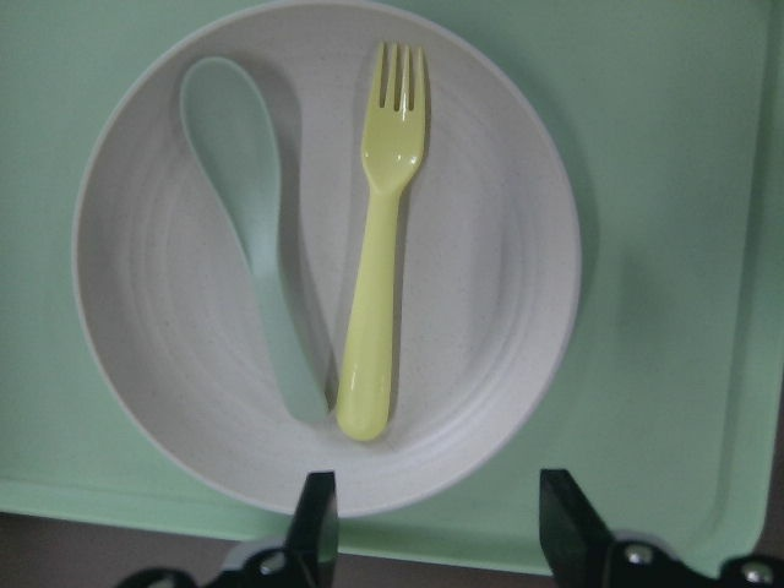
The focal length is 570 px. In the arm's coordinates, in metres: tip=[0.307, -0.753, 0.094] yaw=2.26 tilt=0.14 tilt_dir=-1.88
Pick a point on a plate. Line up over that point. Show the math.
Plate: at (488, 257)
Where the gripper would land: (439, 435)
Gap right in the picture ≈ 0.023 m
Gap up in the picture ≈ 0.075 m
Picture right, in the arm's axes = (cos(yaw), sin(yaw)) = (cos(2.26), sin(2.26)) = (-0.636, 0.772)
Picture up, in the arm's axes = (-sin(yaw), cos(yaw)) = (-0.772, -0.636)
Move = gap right × picture right + gap up × picture up = 0.023 × (-0.636, 0.772) + 0.075 × (-0.772, -0.636) = (-0.073, -0.030) m
New position = tip + move = (0.307, -0.753) + (-0.073, -0.030) = (0.234, -0.783) m
Distance to move = √((-0.073)² + (-0.030)²) = 0.079 m
Already lined up (within 0.02 m)? 0.079 ≥ 0.02, so no
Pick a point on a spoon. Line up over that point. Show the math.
Spoon: at (227, 123)
Where the gripper would land: (439, 435)
Gap right in the picture ≈ -0.082 m
Gap up in the picture ≈ 0.131 m
Picture right, in the arm's axes = (cos(yaw), sin(yaw)) = (cos(2.26), sin(2.26)) = (-0.636, 0.772)
Picture up, in the arm's axes = (-sin(yaw), cos(yaw)) = (-0.772, -0.636)
Move = gap right × picture right + gap up × picture up = -0.082 × (-0.636, 0.772) + 0.131 × (-0.772, -0.636) = (-0.049, -0.147) m
New position = tip + move = (0.307, -0.753) + (-0.049, -0.147) = (0.258, -0.900) m
Distance to move = √((-0.049)² + (-0.147)²) = 0.155 m
Already lined up (within 0.02 m)? 0.155 ≥ 0.02, so no
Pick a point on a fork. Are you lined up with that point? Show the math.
Fork: at (393, 135)
Where the gripper would land: (439, 435)
Gap right in the picture ≈ -0.015 m
Gap up in the picture ≈ 0.125 m
Picture right, in the arm's axes = (cos(yaw), sin(yaw)) = (cos(2.26), sin(2.26)) = (-0.636, 0.772)
Picture up, in the arm's axes = (-sin(yaw), cos(yaw)) = (-0.772, -0.636)
Move = gap right × picture right + gap up × picture up = -0.015 × (-0.636, 0.772) + 0.125 × (-0.772, -0.636) = (-0.087, -0.091) m
New position = tip + move = (0.307, -0.753) + (-0.087, -0.091) = (0.220, -0.844) m
Distance to move = √((-0.087)² + (-0.091)²) = 0.126 m
Lined up (within 0.02 m)? 0.126 ≥ 0.02, so no
